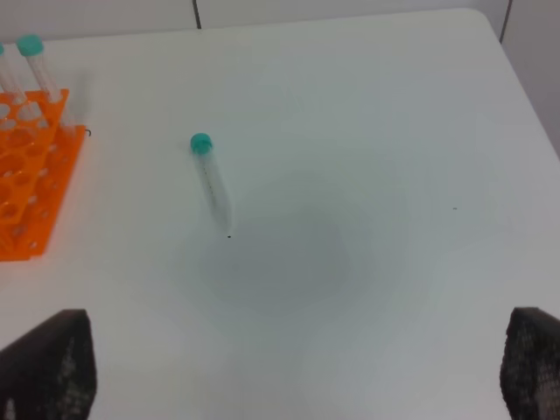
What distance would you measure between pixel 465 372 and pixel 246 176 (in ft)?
0.862

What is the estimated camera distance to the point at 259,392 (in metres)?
0.374

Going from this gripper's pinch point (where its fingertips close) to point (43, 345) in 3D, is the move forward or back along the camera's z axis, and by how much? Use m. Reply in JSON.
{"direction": "back", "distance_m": 0.021}

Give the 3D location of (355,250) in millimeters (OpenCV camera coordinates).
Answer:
(66, 32, 450)

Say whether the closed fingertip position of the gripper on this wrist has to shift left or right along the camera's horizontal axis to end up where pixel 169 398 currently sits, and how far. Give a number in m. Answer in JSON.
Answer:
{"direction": "left", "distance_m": 0.081}

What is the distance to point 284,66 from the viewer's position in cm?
63.6

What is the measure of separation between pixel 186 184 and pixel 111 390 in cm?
20.7

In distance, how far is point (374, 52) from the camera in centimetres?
64.4

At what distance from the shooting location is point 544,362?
0.102 meters

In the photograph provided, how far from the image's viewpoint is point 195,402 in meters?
0.371

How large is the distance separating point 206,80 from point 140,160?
14.6 cm

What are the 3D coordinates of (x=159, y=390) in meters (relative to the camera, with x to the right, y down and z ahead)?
(-0.084, 0.127, 0.379)

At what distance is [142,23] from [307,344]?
1.648 feet

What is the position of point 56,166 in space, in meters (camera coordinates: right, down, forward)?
(-0.215, -0.045, 0.517)

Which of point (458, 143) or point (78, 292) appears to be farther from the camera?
point (458, 143)

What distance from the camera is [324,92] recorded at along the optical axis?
0.598 meters

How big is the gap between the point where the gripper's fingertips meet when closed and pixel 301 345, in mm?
284

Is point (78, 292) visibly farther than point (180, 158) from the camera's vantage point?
No

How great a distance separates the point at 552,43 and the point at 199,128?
47.4cm

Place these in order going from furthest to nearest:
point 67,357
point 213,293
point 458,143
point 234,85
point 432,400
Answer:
1. point 234,85
2. point 458,143
3. point 213,293
4. point 432,400
5. point 67,357

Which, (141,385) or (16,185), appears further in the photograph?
(16,185)

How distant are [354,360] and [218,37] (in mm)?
473

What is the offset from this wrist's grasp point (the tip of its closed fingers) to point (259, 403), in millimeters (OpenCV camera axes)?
(-18, 102, 249)

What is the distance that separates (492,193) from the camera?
483 millimetres

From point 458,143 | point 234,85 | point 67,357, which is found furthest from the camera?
point 234,85

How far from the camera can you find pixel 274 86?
0.612 metres

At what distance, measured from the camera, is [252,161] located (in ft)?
1.741
